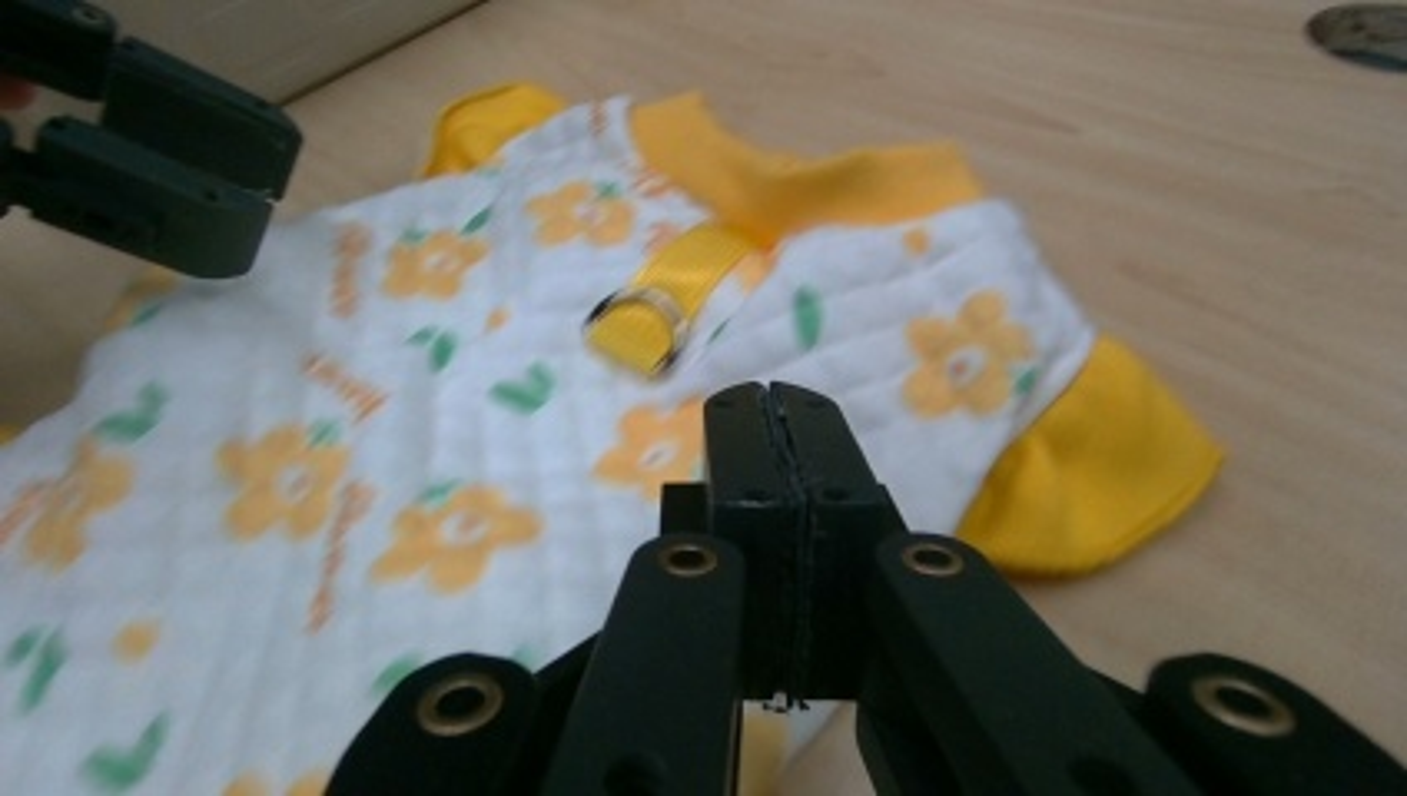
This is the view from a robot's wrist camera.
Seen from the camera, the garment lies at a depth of 154 mm.
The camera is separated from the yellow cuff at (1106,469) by 144 mm.
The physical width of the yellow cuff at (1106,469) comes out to 31 mm.
